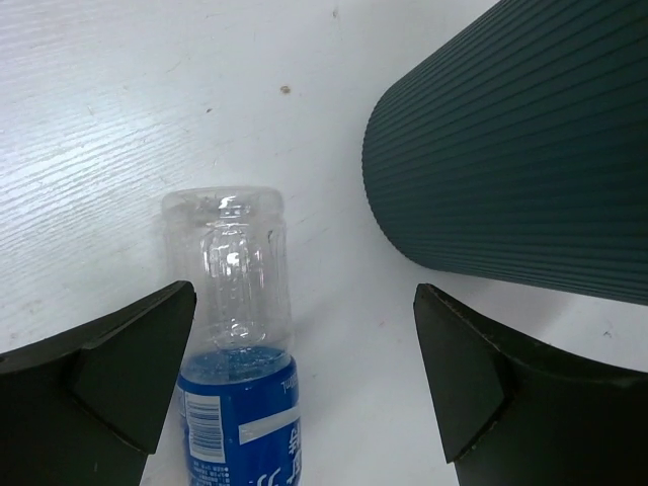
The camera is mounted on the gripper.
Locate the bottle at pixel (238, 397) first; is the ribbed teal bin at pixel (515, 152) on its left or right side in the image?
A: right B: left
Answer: A
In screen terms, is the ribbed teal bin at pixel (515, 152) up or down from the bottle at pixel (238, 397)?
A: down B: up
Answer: B
